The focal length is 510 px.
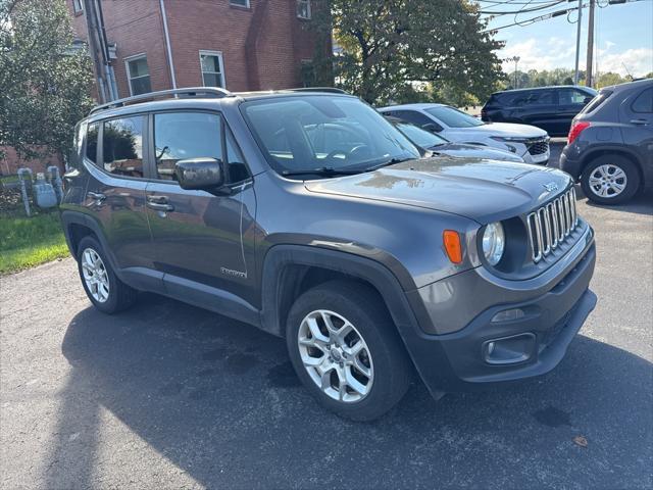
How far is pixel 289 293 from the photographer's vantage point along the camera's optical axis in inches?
122

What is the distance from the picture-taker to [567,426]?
9.20 feet

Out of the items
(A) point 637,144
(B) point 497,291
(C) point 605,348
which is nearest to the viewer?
(B) point 497,291

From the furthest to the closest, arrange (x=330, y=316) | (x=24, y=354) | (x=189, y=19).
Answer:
1. (x=189, y=19)
2. (x=24, y=354)
3. (x=330, y=316)

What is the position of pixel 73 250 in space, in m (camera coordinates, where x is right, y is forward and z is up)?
(-2.54, 5.14, -0.06)

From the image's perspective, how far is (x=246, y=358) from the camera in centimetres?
385

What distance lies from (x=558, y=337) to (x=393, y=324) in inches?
36.8

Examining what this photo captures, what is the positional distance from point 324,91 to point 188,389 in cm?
255

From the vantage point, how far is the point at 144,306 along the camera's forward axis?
16.7ft

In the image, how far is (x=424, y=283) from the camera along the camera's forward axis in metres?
2.42

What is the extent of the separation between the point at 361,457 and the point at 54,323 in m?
3.62

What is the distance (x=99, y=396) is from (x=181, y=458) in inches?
40.7

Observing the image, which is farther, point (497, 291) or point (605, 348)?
point (605, 348)

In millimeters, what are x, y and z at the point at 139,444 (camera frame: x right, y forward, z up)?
(-1082, 2951, -1152)

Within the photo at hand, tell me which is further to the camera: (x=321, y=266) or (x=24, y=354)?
(x=24, y=354)

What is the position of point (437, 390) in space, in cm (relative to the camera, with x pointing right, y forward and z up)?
(57, 262, -74)

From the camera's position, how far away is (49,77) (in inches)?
460

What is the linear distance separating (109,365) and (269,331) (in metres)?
1.51

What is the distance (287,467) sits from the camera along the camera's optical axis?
266 cm

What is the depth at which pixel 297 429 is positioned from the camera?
2957 mm

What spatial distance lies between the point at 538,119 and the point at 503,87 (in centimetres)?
941

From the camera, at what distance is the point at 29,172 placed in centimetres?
1137

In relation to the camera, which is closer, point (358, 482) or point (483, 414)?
point (358, 482)
